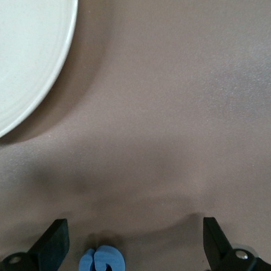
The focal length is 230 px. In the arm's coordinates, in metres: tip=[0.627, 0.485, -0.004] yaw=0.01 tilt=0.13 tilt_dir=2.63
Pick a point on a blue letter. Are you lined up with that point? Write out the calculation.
Blue letter: at (101, 263)
Spot straight below the gripper: (135, 221)
Offset right in the picture ≈ -0.022 m
Offset up in the picture ≈ -0.027 m
Picture right, in the arm's axes = (cos(yaw), sin(yaw)) = (cos(0.01), sin(0.01)) = (1.000, 0.010)
Picture up, in the arm's axes = (-sin(yaw), cos(yaw)) = (-0.010, 1.000)
Move = offset right · picture right + offset up · picture up = -0.022 · (1.000, 0.010) + (-0.027) · (-0.010, 1.000) = (-0.022, -0.027) m
Goal = tip + move = (0.627, 0.485) + (-0.022, -0.027) = (0.605, 0.458) m
Length of the move = √((-0.022)² + (-0.027)²) = 0.035 m
Lined up (within 0.02 m)? 0.035 ≥ 0.02, so no
